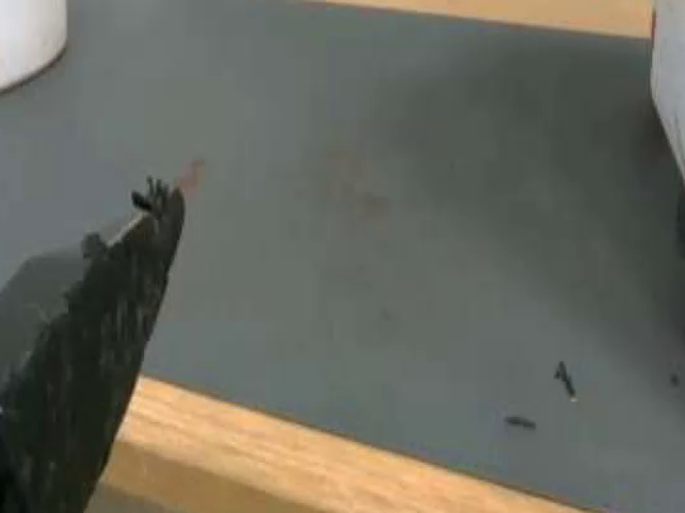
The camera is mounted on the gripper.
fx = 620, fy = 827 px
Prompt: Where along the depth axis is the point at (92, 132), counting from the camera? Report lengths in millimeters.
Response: 405 millimeters.

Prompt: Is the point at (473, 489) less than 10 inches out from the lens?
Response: Yes.

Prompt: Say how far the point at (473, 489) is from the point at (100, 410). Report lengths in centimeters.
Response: 14.5 centimeters.

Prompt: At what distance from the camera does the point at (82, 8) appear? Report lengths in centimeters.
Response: 59.0 centimeters.

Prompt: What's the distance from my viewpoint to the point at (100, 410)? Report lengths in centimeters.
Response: 9.4 centimeters.

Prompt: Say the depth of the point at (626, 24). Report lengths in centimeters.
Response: 51.4 centimeters.

